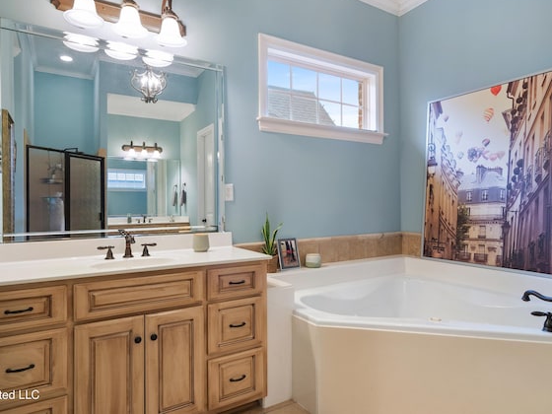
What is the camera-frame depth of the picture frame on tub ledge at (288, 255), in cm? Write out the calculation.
Opposite edges: (286, 238), (290, 268)
Physical size parallel to the image plane ≈ 23.1 cm
Size in the image = √((290 − 286)² + (268 − 238)²) = 30 px
Focal length ≈ 340 px
Depth = focal length × physical size / size in the image = 340 × 23.1 / 30 = 261.8 cm
